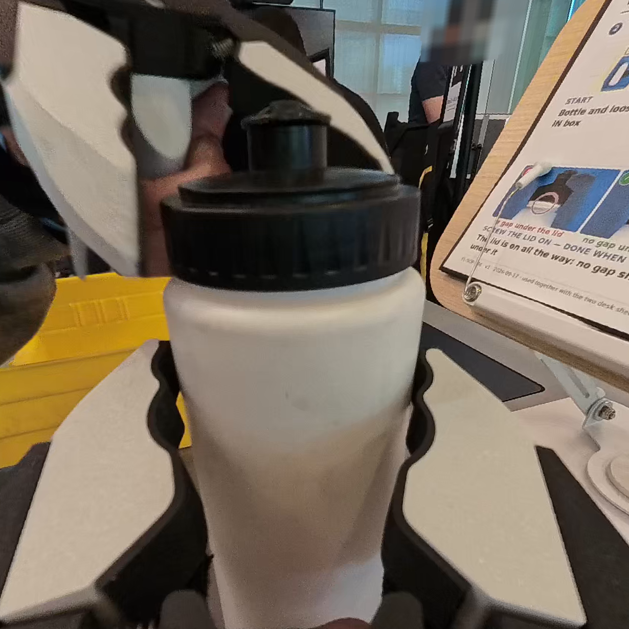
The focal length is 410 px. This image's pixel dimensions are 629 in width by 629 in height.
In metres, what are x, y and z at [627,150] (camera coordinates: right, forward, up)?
(0.167, 0.249, 0.084)

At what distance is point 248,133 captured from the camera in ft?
0.332

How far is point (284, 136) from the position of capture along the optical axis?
0.321 ft

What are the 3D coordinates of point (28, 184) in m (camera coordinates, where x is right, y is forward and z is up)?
(-0.112, 0.165, 0.048)

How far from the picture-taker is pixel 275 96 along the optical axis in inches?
6.24

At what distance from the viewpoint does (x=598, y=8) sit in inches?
12.05

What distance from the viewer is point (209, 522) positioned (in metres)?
0.123

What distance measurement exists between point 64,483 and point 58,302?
0.415 m

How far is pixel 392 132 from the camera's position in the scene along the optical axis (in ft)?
5.184

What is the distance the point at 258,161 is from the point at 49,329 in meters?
0.419

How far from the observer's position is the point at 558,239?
0.840 ft

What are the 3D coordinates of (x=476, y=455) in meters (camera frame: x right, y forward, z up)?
(0.033, 0.083, -0.030)

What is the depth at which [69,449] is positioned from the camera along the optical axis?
0.257 feet

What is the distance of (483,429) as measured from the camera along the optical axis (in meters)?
0.090
